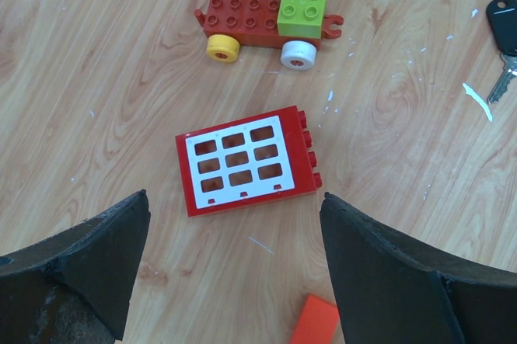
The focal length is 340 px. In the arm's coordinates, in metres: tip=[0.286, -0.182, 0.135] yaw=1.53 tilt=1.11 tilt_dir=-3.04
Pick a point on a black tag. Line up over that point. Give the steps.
Black tag: at (507, 21)
Going straight down, the gripper lands at: (276, 212)
Gap right in the image: about 0.175 m
Gap up in the image: about 0.142 m
Image right, in the arm's axes = (cos(yaw), sin(yaw)) = (cos(1.53), sin(1.53)) = (0.041, 0.999)
Image up, in the arm's axes = (-sin(yaw), cos(yaw)) = (-0.999, 0.041)
Move = gap right * image right + gap up * image up = 0.175 * (0.041, 0.999) + 0.142 * (-0.999, 0.041) = (-0.135, 0.181) m
New position = tip + move = (0.286, -0.182) + (-0.135, 0.181) = (0.151, -0.001) m
Distance to move = sqrt((-0.135)^2 + 0.181^2) = 0.226 m
Lined up to begin with (within 0.02 m)? 0.226 >= 0.02, so no
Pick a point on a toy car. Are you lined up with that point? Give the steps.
Toy car: at (285, 23)
Going straight down, the gripper lands at: (276, 212)
Gap right in the image: about 0.016 m
Gap up in the image: about 0.133 m
Image right, in the arm's axes = (cos(yaw), sin(yaw)) = (cos(1.53), sin(1.53)) = (0.041, 0.999)
Image up, in the arm's axes = (-sin(yaw), cos(yaw)) = (-0.999, 0.041)
Move = gap right * image right + gap up * image up = 0.016 * (0.041, 0.999) + 0.133 * (-0.999, 0.041) = (-0.132, 0.021) m
New position = tip + move = (0.286, -0.182) + (-0.132, 0.021) = (0.154, -0.161) m
Distance to move = sqrt((-0.132)^2 + 0.021^2) = 0.134 m
Lined up (within 0.02 m)? 0.134 >= 0.02, so no
